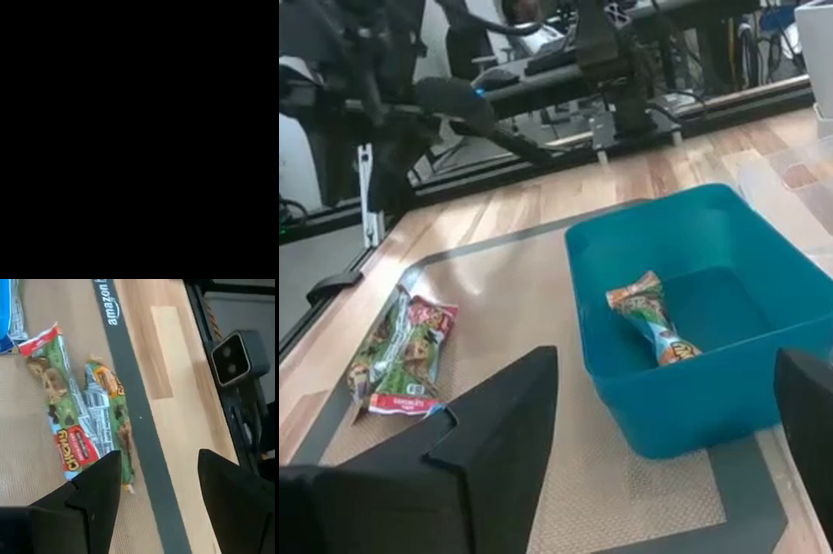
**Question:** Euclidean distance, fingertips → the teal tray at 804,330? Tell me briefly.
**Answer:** About 5.1 in straight-line.

